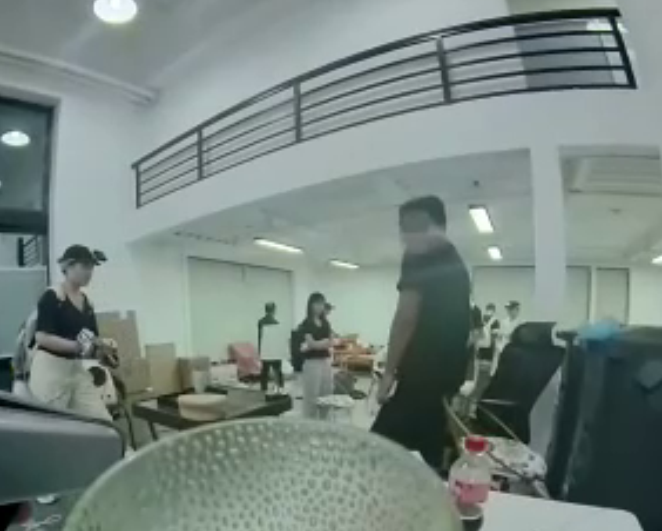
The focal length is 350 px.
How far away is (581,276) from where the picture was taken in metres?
6.527

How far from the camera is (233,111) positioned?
444.5 cm

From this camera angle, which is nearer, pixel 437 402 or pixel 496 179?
pixel 437 402

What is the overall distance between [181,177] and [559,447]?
512.0cm

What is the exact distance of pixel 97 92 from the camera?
16.604ft

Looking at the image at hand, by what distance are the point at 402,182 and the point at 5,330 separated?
17.133ft

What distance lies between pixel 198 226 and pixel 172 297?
5.490 ft

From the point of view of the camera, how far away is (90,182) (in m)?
4.820

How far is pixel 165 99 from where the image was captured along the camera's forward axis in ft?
17.733

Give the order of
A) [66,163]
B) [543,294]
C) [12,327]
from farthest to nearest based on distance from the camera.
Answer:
[66,163] > [12,327] > [543,294]

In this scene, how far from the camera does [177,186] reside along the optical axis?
498.2 centimetres

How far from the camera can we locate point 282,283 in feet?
27.810

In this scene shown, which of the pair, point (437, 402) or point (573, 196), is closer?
point (437, 402)

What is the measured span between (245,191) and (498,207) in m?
2.998

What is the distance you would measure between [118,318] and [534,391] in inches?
201.23

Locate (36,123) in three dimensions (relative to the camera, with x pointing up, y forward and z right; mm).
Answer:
(2514, 4437, -4219)

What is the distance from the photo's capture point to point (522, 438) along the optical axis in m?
1.695

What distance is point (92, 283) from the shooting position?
4.604 meters

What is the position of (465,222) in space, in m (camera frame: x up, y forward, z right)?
(0.651, 5.120, 1.869)

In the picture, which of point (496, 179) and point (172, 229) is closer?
point (496, 179)

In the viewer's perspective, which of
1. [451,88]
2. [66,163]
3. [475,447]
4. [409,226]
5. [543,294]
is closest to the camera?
[475,447]

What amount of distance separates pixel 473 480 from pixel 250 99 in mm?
4653

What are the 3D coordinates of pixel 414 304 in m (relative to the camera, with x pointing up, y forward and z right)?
(-0.155, 1.529, 0.355)
